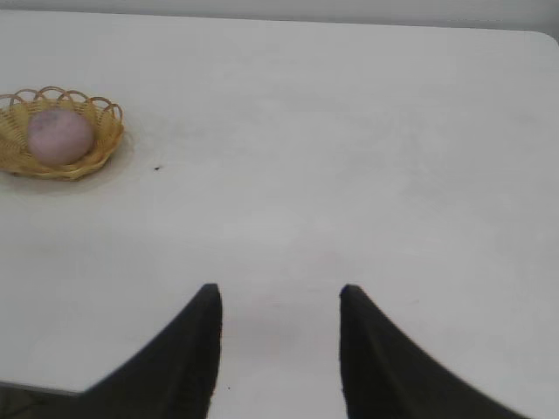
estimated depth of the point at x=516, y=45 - 58.1 cm
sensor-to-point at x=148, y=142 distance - 47.3 cm
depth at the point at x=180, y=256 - 38.0 cm
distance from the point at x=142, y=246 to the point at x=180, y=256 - 3.5 cm
